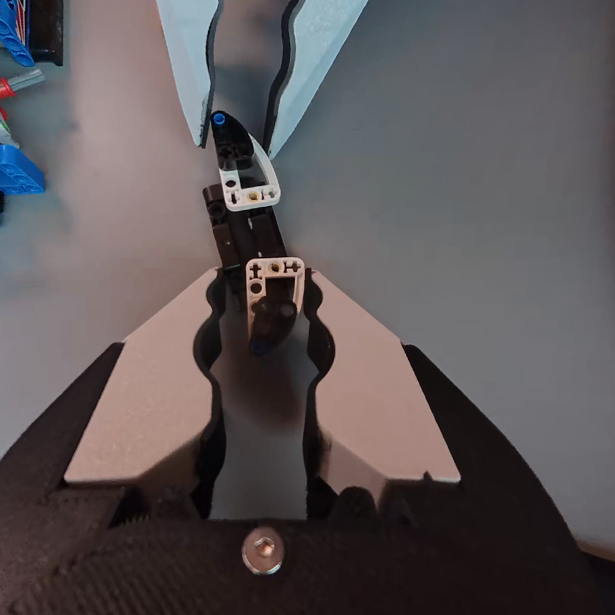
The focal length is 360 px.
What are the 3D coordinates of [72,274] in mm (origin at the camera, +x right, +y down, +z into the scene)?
(-101, -14, 140)

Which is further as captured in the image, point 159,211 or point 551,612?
point 159,211

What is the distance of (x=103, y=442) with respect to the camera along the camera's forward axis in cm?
6.5

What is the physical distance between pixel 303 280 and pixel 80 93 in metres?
0.14

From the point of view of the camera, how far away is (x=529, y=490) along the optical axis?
67 mm

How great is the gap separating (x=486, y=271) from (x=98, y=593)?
178 millimetres

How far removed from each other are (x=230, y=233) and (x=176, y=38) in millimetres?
69

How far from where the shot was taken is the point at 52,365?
13.3cm

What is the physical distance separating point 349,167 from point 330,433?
13.6 centimetres

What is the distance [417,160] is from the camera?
0.585 ft

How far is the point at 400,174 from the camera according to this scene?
0.17 metres

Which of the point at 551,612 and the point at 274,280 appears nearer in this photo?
the point at 551,612

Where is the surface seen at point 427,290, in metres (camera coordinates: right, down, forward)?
(0.052, -0.008, 0.168)

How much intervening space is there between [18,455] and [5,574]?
21 millimetres

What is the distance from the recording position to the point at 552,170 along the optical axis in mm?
189

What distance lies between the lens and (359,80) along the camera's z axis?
0.18 meters

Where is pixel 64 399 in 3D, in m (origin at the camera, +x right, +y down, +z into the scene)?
(-0.053, 0.020, 0.072)

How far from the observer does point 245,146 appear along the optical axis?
14.5 cm

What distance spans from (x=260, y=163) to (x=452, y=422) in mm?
122

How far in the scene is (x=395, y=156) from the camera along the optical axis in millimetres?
177
